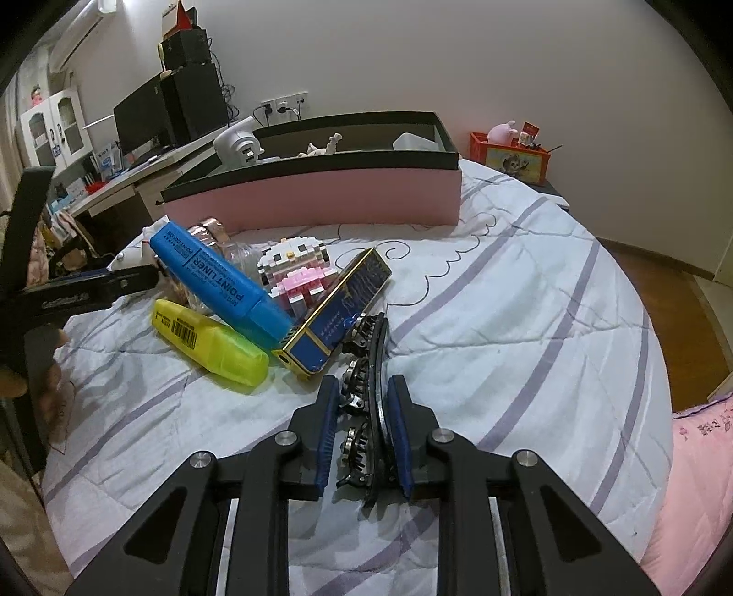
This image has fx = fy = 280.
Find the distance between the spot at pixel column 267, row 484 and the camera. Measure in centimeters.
~5.8 centimeters.
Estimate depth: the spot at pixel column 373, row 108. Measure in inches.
~39.9 inches.
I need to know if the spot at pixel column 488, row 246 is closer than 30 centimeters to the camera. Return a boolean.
True
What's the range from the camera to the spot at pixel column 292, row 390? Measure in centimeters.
~12.3 centimeters.
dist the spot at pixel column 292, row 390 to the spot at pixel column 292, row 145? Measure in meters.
~0.386 meters.
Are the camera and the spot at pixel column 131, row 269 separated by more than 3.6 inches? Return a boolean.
True
